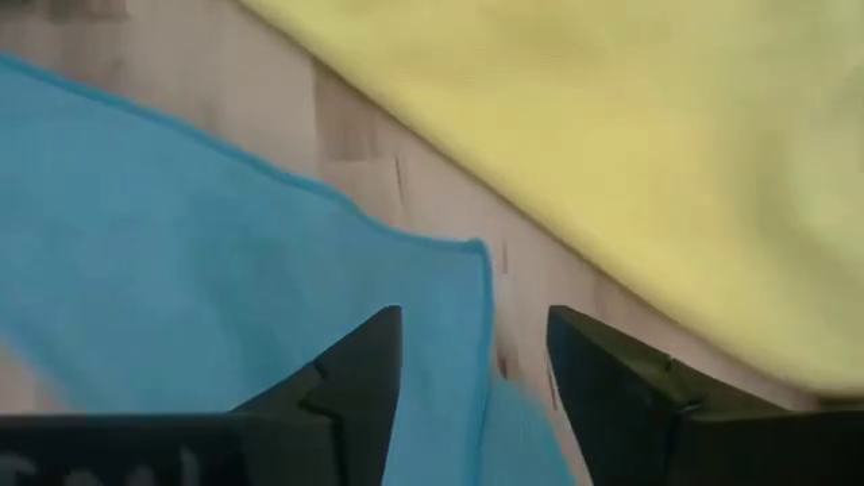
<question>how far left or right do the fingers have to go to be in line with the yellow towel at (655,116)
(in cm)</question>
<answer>9.8 cm right to line up with the yellow towel at (655,116).</answer>
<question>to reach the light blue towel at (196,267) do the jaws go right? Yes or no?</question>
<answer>no</answer>
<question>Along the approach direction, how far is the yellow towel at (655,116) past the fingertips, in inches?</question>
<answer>4.9 in.</answer>
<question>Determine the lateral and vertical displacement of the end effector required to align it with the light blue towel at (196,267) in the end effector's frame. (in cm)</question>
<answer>The alignment correction needed for the light blue towel at (196,267) in the end effector's frame is 11.9 cm left and 2.4 cm down.</answer>
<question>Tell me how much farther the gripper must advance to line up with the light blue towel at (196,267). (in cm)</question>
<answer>8.7 cm.</answer>
